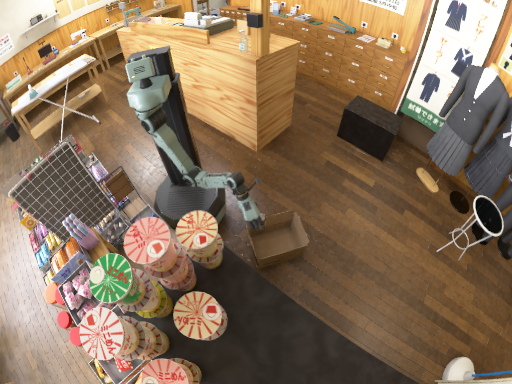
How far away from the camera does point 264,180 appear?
7.215ft

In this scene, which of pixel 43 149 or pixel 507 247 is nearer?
pixel 507 247

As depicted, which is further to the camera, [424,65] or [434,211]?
[434,211]

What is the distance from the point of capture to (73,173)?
1.011 metres

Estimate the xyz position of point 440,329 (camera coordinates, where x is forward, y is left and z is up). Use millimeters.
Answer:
(1329, -1453, -1083)

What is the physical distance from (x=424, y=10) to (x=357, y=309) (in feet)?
8.303

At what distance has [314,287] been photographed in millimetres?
1631

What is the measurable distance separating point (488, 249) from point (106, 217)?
11.024 ft

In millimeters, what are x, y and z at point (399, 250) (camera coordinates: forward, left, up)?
(1760, -1193, -486)

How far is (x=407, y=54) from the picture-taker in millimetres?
2245

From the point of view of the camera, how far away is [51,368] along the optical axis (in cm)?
111.9

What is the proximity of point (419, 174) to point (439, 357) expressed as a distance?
1.802 metres

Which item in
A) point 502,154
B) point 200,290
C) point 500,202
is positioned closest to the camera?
point 200,290

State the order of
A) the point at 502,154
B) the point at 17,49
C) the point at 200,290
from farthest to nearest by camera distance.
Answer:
the point at 17,49
the point at 502,154
the point at 200,290

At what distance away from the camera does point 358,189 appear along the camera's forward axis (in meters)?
2.129

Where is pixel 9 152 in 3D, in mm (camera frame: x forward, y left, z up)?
(2684, 4292, 688)

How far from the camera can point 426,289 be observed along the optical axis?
1541 mm

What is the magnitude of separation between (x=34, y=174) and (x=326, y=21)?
3684mm

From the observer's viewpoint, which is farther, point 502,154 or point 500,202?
point 500,202

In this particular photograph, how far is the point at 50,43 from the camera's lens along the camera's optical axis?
302.6 centimetres

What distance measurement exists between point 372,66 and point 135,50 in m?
3.099

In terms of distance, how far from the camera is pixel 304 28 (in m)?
2.706

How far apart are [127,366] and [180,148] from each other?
1073 millimetres
